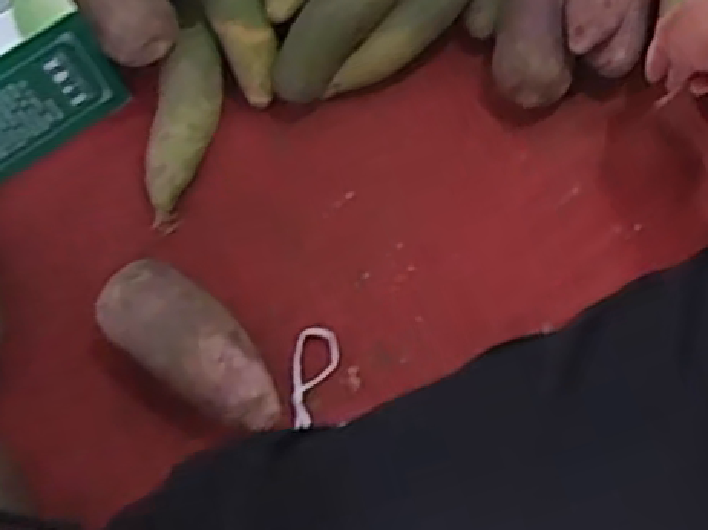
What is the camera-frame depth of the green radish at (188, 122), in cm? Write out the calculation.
Opposite edges: (200, 19), (161, 227)
Real span across the view ≈ 18.1 cm
Span in the image = √((200 − 161)² + (227 − 19)²) = 212 px
Focal length ≈ 890 px
Depth = focal length × real span / span in the image = 890 × 18.1 / 212 = 76.0 cm
